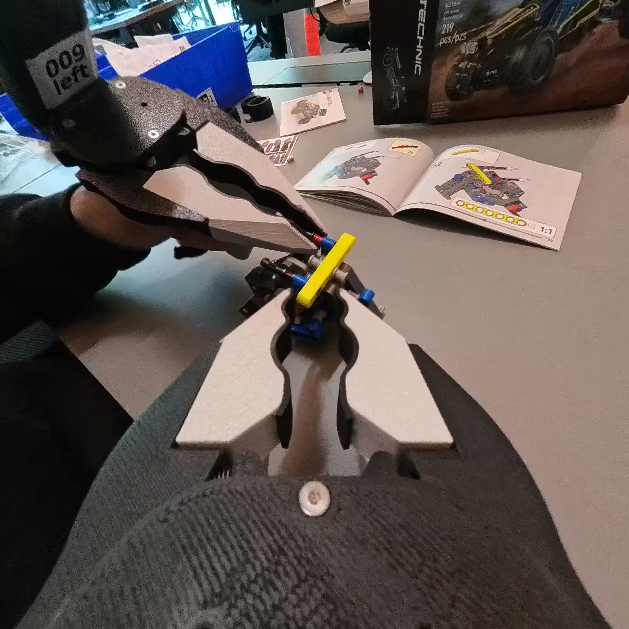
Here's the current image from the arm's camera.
true distance the spot at pixel (43, 615) to the spot at pixel (370, 251): 240 mm
depth reading for the spot at pixel (479, 224): 216 mm
the spot at pixel (569, 285) distance from the spot at pixel (229, 348): 225 mm
measured depth of the spot at pixel (569, 285): 181 mm
the spot at pixel (414, 443) / the spot at pixel (433, 342) distance: 129 mm
the spot at pixel (229, 348) or the spot at pixel (370, 251) farther away: The spot at pixel (370, 251)
the spot at pixel (433, 342) to the spot at pixel (43, 615) depth separation: 139 mm
depth at the spot at pixel (414, 443): 63 mm
